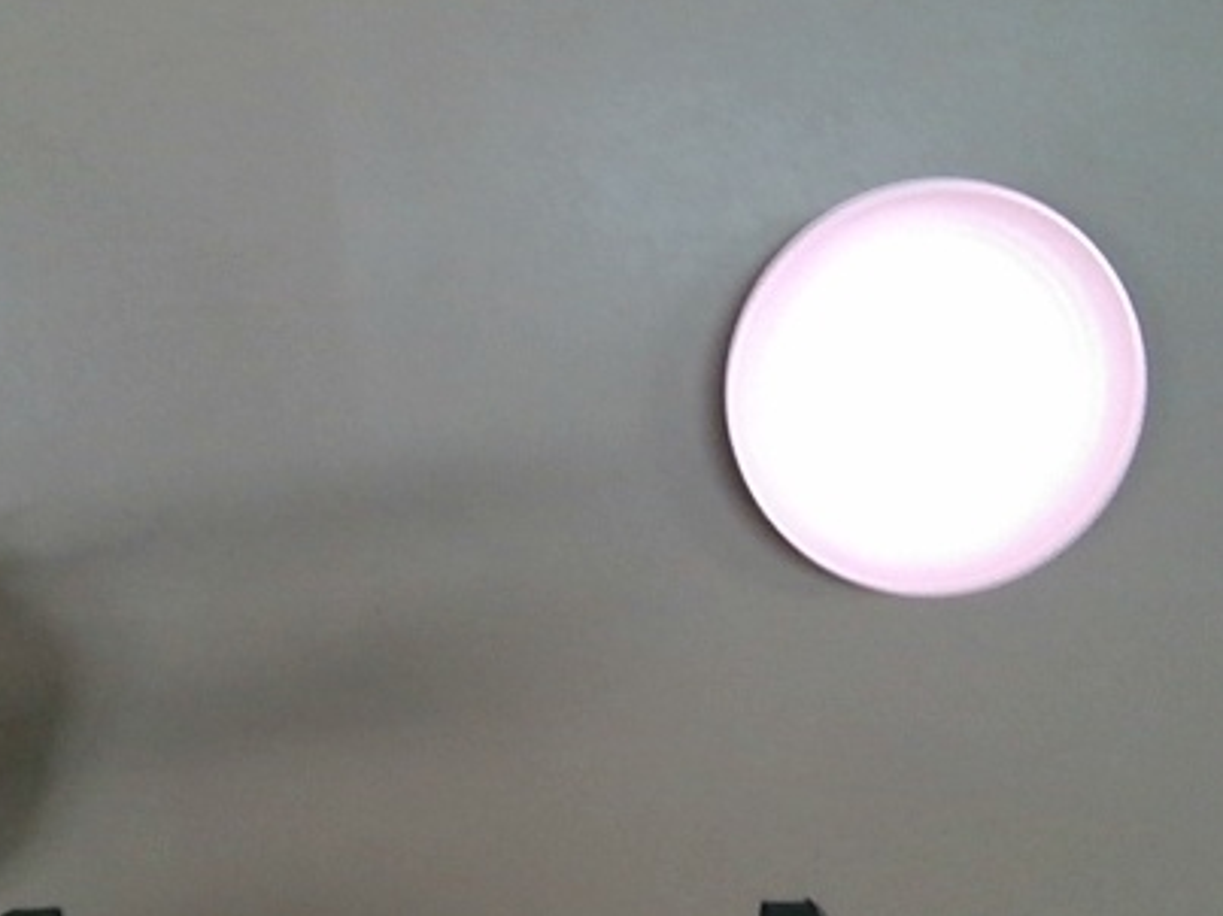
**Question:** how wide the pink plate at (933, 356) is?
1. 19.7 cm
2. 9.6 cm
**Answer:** 1

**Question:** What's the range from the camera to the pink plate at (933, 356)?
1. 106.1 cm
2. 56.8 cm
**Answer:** 2

